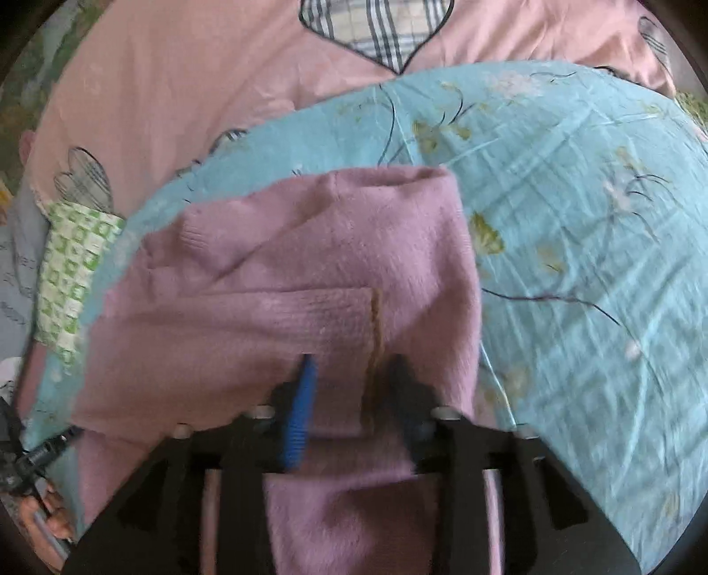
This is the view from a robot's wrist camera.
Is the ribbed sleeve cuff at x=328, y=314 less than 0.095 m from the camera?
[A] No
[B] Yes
A
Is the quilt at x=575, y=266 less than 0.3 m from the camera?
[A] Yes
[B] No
A
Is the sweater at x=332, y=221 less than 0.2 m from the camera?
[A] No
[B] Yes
B
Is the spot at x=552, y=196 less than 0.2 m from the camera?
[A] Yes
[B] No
A
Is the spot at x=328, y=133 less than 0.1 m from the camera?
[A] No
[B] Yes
A
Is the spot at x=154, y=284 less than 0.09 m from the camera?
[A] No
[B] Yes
A
